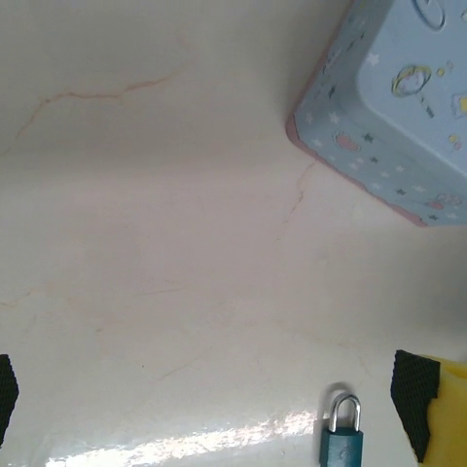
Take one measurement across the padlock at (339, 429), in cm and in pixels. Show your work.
Real size ≈ 2.2 cm
Opposite edges: (324, 429), (360, 431)
Size in the image = sqrt((360 - 324)^2 + (431 - 429)^2) = 36 px
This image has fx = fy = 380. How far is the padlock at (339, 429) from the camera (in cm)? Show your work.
Depth = focal length * real size / size in the image = 380 * 2.2 / 36 = 23.2 cm
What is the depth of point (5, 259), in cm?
20.2
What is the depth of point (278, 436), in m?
0.232
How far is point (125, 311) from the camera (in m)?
0.215
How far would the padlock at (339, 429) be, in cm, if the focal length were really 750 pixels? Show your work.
Depth = focal length * real size / size in the image = 750 * 2.2 / 36 = 45.8 cm
